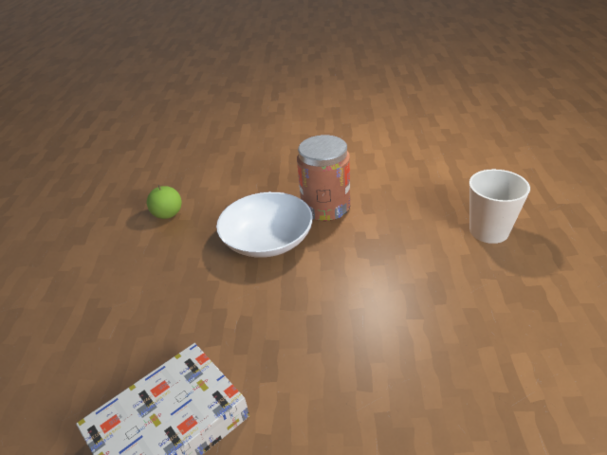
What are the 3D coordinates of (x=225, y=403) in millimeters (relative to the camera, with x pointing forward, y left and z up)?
(537, 88, -198)

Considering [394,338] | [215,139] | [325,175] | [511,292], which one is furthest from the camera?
[215,139]

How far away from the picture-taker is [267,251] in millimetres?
732

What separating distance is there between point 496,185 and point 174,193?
1.815 ft

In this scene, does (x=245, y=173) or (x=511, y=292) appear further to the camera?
(x=245, y=173)

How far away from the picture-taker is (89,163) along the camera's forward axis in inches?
41.96

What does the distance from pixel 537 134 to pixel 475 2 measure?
3.372 ft

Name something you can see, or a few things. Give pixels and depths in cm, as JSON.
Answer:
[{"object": "box", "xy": [168, 410], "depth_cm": 53.5}, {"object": "cup", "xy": [493, 212], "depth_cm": 72.0}]

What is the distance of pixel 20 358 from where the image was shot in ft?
2.158

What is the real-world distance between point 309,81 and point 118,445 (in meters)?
1.070

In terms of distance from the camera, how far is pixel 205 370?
1.880 ft

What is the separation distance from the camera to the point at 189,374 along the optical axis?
57.0cm

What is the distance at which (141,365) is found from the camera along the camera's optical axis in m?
0.634

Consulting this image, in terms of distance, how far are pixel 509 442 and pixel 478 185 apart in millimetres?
397

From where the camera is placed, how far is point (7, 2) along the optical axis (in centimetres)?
240.0

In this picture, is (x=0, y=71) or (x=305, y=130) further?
(x=0, y=71)

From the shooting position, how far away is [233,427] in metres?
0.552

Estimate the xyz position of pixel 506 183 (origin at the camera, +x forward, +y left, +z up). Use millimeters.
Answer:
(765, -326, 71)
